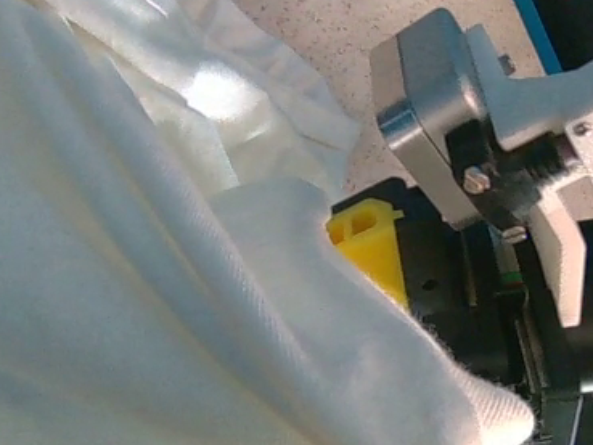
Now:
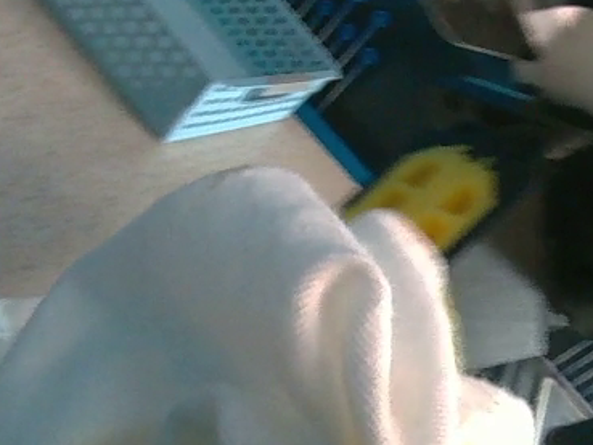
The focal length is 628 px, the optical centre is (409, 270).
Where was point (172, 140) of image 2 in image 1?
out of view
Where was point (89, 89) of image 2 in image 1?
out of view
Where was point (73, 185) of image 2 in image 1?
out of view
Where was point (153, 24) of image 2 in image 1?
out of view
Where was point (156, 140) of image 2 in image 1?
out of view
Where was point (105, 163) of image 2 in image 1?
out of view
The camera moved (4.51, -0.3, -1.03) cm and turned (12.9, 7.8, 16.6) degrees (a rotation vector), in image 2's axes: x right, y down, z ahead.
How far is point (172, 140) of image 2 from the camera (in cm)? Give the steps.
Match in image 1: out of view, so can't triangulate
Depth ≈ 51.3 cm
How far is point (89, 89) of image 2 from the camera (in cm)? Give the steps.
Match in image 1: out of view, so can't triangulate
Depth ≈ 48.4 cm
